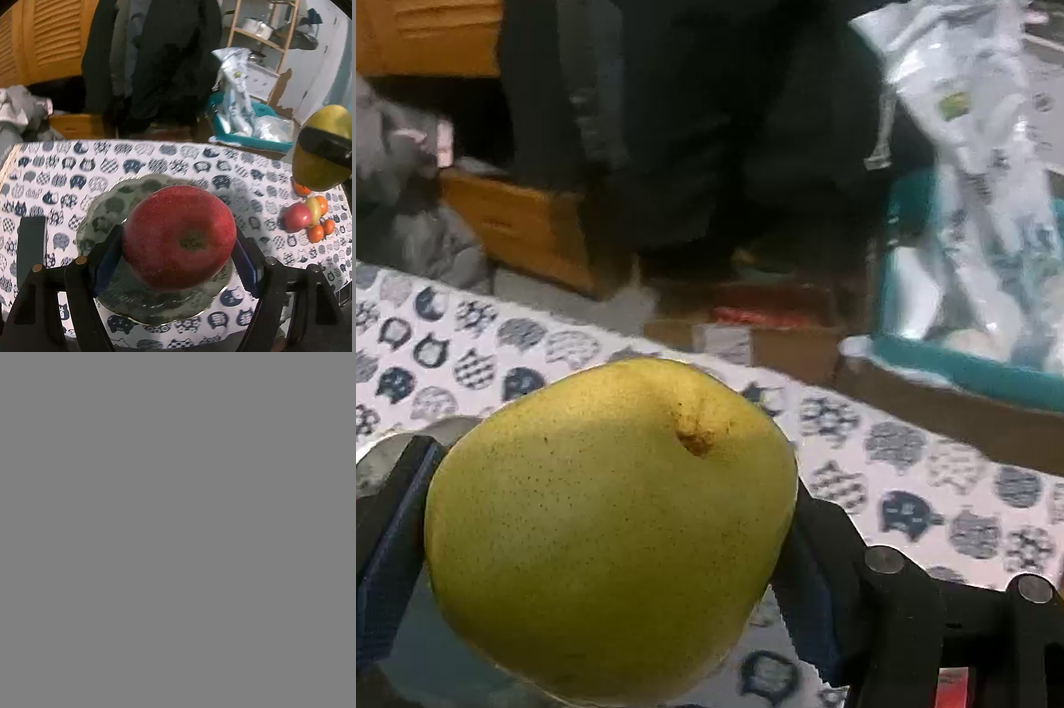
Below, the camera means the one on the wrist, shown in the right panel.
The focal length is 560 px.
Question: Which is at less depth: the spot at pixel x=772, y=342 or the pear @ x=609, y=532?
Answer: the pear @ x=609, y=532

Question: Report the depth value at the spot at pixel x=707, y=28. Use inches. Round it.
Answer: 17 inches from the camera.

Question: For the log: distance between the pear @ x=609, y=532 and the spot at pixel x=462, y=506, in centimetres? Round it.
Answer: It's about 3 centimetres.

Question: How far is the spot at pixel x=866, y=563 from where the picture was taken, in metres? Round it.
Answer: The depth is 0.08 metres.

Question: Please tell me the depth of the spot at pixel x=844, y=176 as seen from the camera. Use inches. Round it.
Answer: Its depth is about 22 inches.

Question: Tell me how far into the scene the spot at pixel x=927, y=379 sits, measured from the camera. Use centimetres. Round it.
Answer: Close to 49 centimetres.

